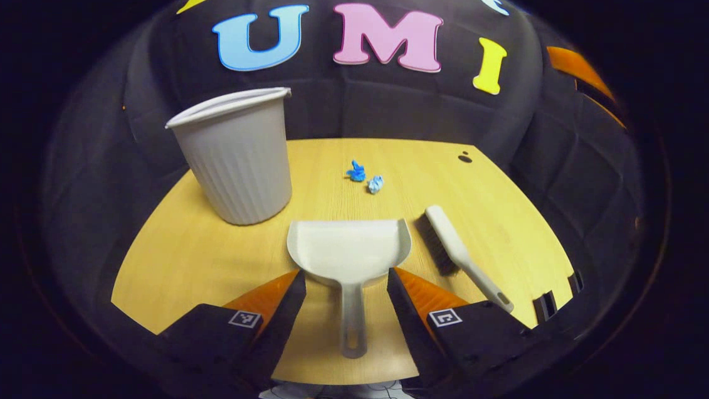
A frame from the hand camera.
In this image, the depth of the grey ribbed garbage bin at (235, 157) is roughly 249 mm.
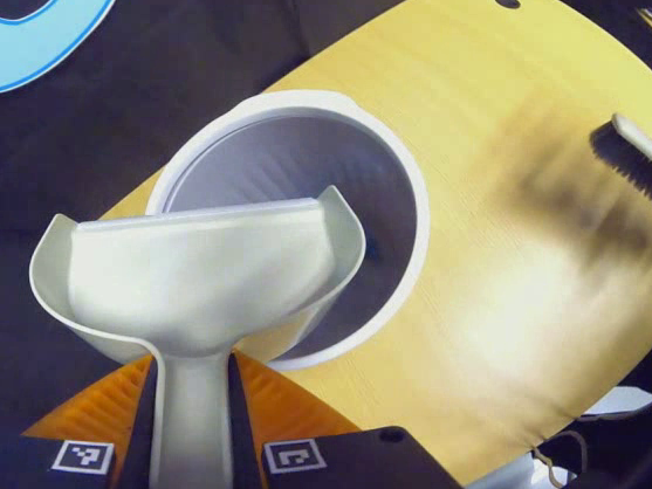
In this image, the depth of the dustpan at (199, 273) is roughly 159 mm.
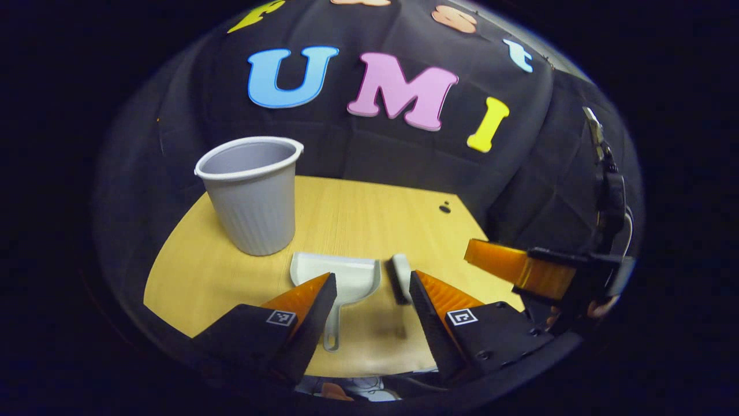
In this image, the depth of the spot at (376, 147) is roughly 471 mm.
